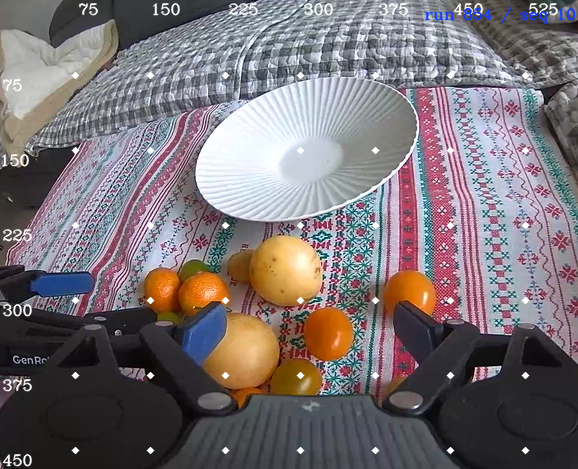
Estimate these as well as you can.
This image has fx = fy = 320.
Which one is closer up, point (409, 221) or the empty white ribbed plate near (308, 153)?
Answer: Point (409, 221)
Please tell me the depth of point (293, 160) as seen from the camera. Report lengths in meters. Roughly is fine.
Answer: 0.32 m
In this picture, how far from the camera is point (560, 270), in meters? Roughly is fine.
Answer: 0.17 m
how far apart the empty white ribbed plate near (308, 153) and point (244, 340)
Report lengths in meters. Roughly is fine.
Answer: 0.21 m
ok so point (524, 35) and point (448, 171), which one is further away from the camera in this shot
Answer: Point (524, 35)
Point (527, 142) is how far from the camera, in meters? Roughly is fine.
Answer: 0.25 m
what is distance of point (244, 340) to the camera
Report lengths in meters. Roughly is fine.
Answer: 0.18 m
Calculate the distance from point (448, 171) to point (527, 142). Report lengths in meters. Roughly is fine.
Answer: 0.10 m
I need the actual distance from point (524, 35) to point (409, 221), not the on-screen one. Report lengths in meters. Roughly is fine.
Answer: 0.37 m
